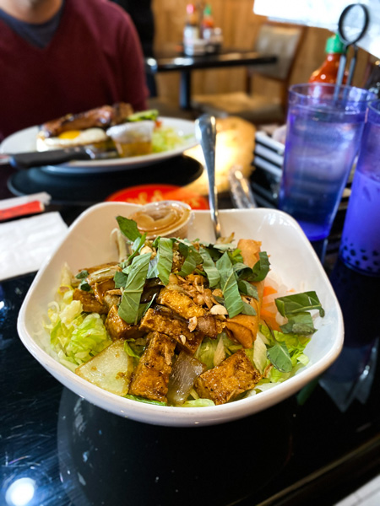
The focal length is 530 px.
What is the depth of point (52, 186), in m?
0.54
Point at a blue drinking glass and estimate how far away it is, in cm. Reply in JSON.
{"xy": [319, 152], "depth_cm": 41.0}
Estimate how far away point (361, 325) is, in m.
0.36
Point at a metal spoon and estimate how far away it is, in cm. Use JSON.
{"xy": [209, 160], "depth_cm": 44.5}
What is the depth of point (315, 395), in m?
0.31
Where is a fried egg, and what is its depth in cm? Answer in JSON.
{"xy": [73, 139], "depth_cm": 59.8}
